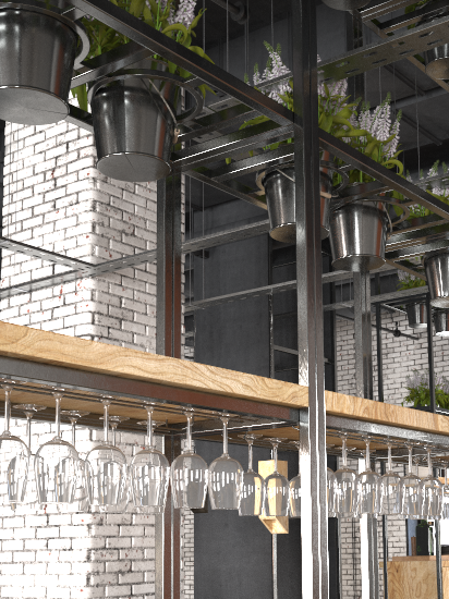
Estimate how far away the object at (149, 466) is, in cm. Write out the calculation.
Endpoints: (148, 421), (153, 512)
Actual size ≈ 26.8 cm
Size in the image = sqrt((153 - 148)^2 + (512 - 421)^2) = 91 px
Focal length ≈ 970 px
Depth = focal length * actual size / size in the image = 970 * 26.8 / 91 = 285.7 cm
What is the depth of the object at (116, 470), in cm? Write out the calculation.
Endpoints: (109, 418), (118, 511)
Actual size ≈ 26.5 cm
Size in the image = sqrt((118 - 109)^2 + (511 - 418)^2) = 93 px
Depth = focal length * actual size / size in the image = 970 * 26.5 / 93 = 276.4 cm
